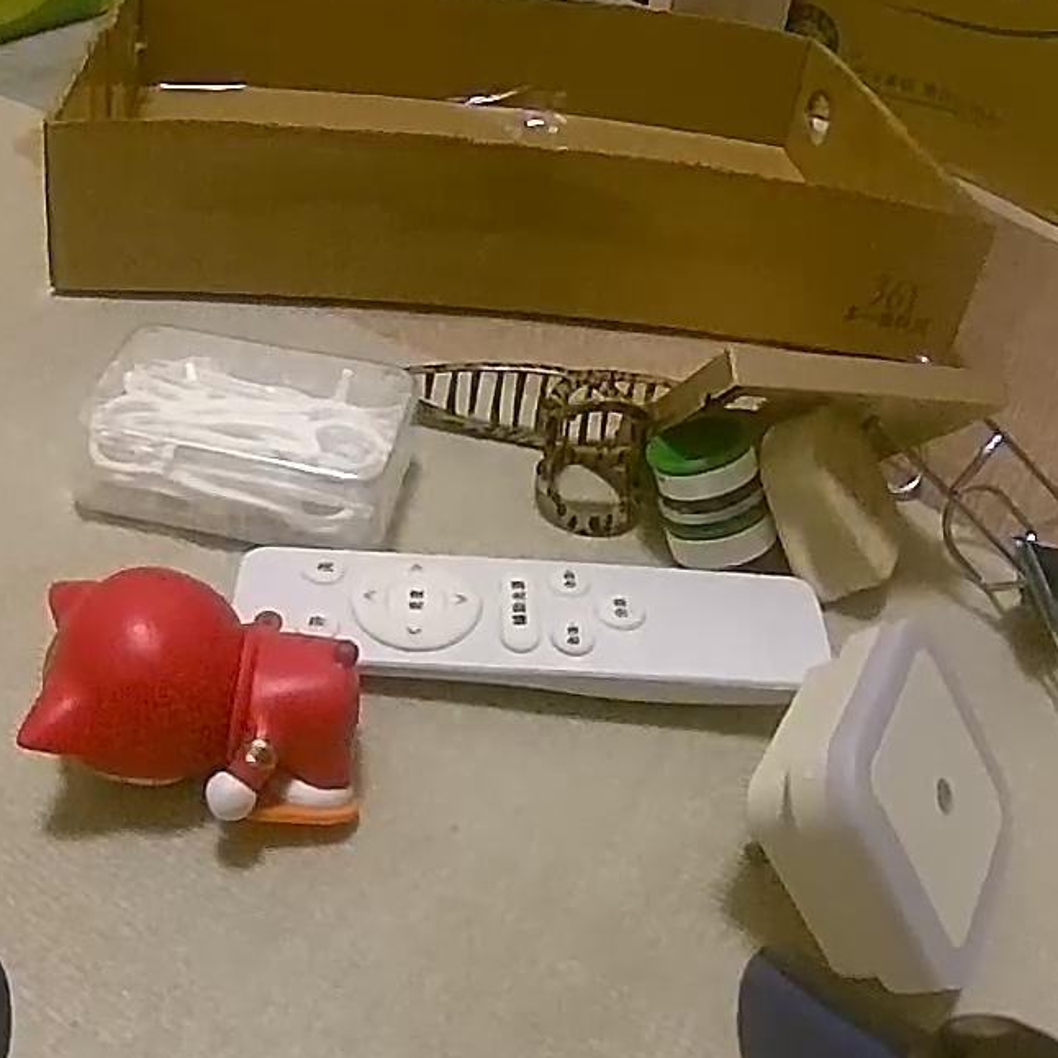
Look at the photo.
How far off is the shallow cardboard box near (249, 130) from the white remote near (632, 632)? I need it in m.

0.200

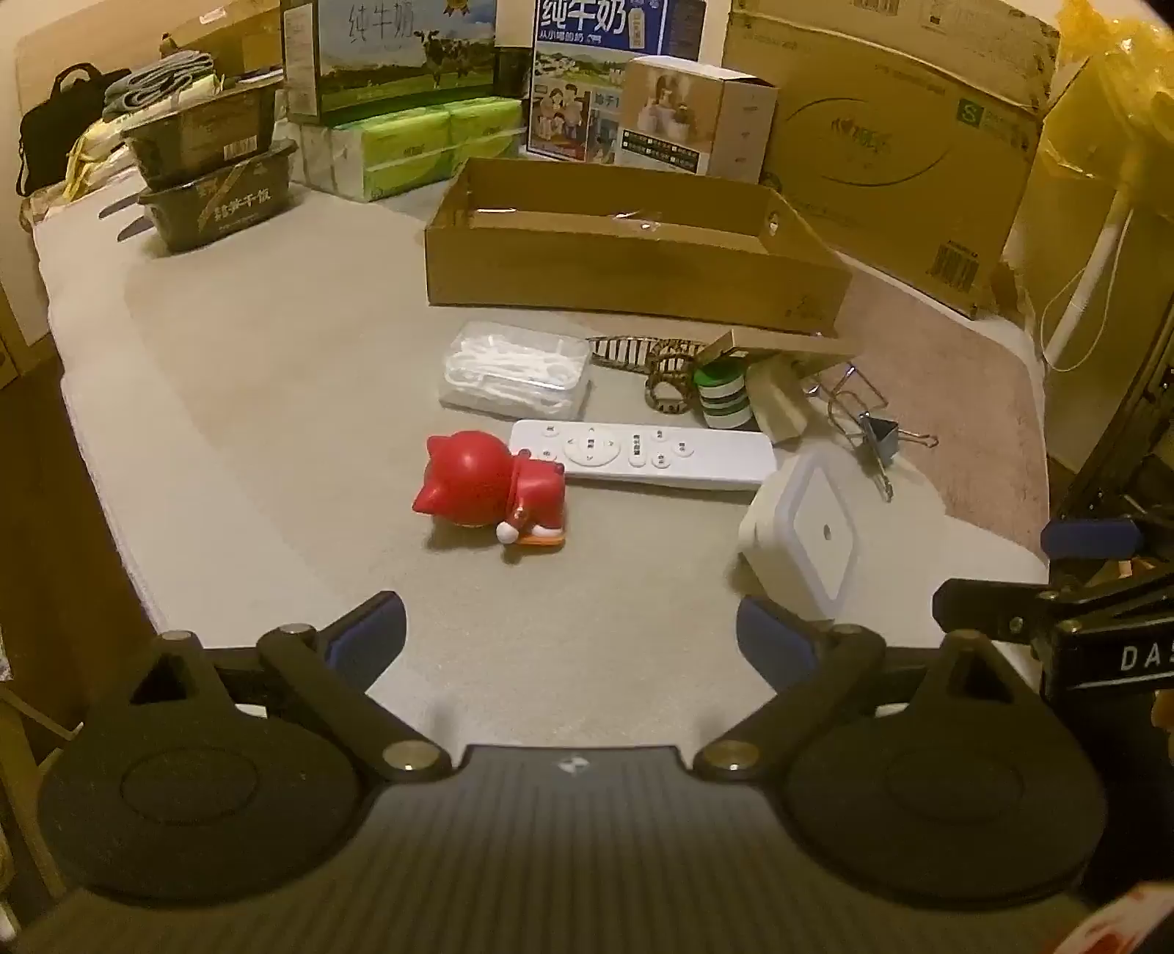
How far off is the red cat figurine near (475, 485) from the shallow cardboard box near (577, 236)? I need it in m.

0.213

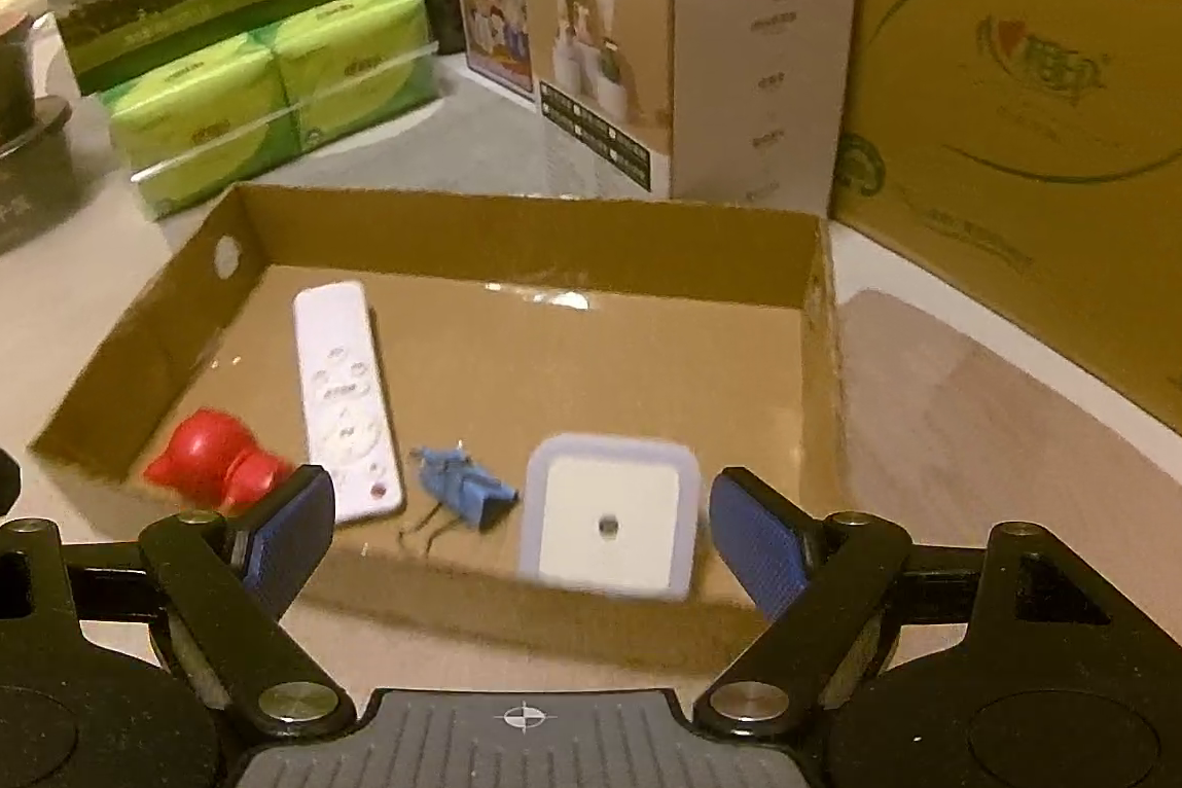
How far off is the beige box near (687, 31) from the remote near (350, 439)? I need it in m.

0.238

